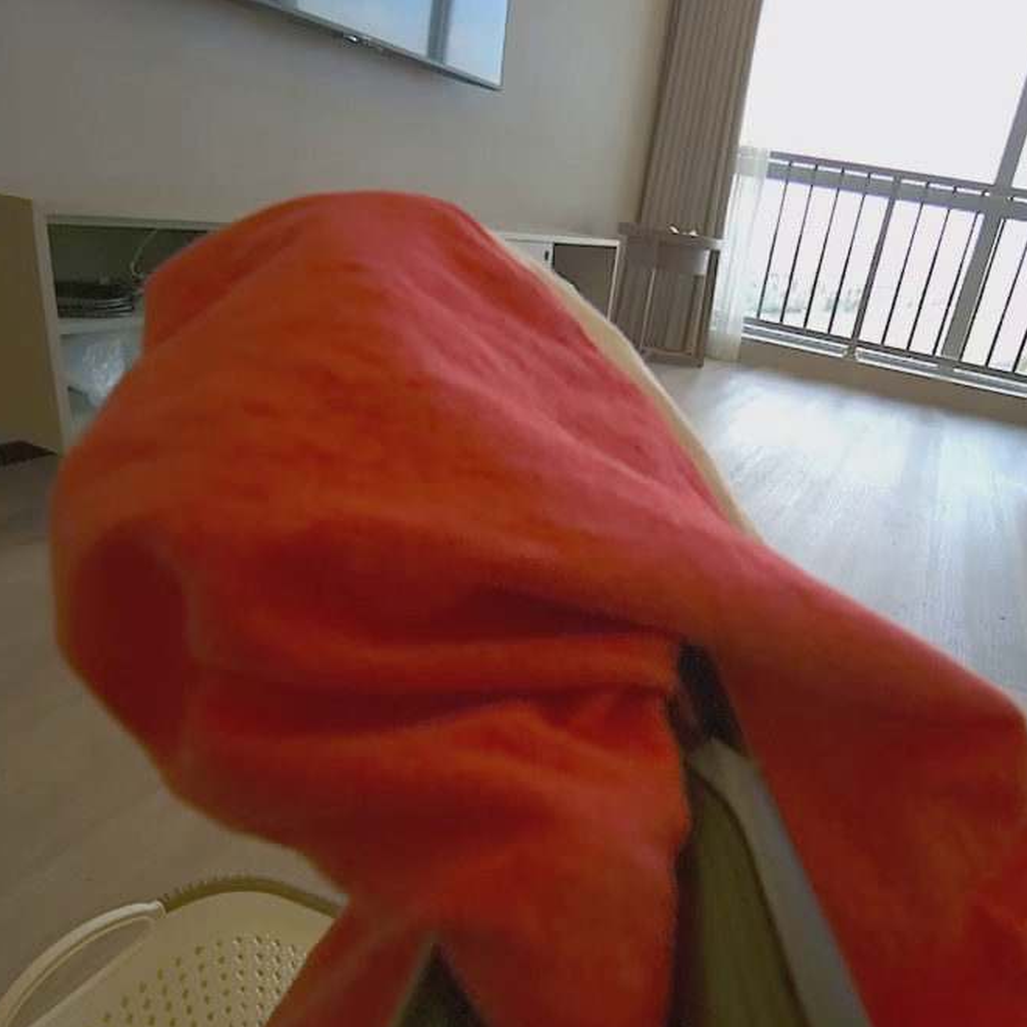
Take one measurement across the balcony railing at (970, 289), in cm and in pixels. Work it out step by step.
Actual size ≈ 83.7 cm
Opposite edges: (957, 377), (988, 183)
Size in pixels = sqrt((988 - 957)^2 + (377 - 183)^2) = 196 px
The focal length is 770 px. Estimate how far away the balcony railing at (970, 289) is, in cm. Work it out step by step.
Distance from the camera = focal length * actual size / size in pixels = 770 * 83.7 / 196 = 328.8 cm
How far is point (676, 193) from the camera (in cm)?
339.3
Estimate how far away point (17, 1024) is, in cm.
43.6
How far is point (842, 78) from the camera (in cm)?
344.3
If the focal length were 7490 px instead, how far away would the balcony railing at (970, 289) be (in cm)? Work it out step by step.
Distance from the camera = focal length * actual size / size in pixels = 7490 * 83.7 / 196 = 3198.5 cm
